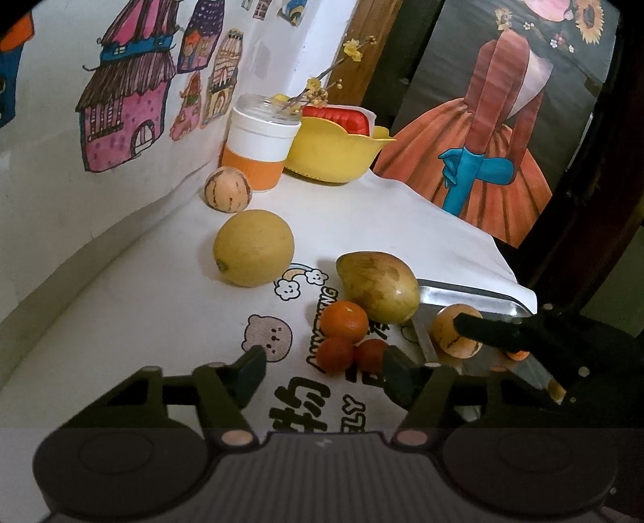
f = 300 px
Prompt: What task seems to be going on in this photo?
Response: A gripper seems to be picking up or sorting round fruits on a table.

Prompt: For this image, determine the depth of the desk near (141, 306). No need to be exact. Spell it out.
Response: Seventeen centimetres.

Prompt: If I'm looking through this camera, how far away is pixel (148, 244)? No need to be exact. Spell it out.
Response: Twenty-one centimetres.

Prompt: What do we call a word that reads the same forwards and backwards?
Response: A word that reads the same in both directions is called a palindrome.

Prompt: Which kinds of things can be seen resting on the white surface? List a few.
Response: fruits, a cup, a bowl, a metal tray

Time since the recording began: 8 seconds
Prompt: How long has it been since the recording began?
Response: 8 seconds

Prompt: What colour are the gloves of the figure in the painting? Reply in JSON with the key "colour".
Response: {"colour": "blue"}

